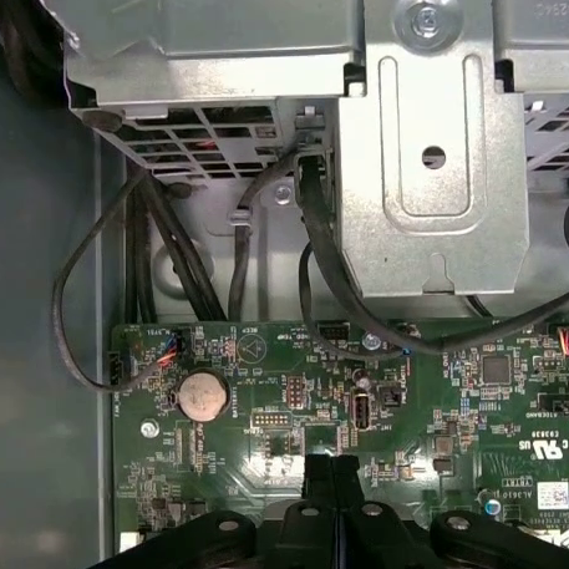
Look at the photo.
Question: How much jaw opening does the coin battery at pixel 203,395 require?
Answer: about 0.8 inches

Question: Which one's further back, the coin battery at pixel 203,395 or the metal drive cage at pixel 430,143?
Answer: the coin battery

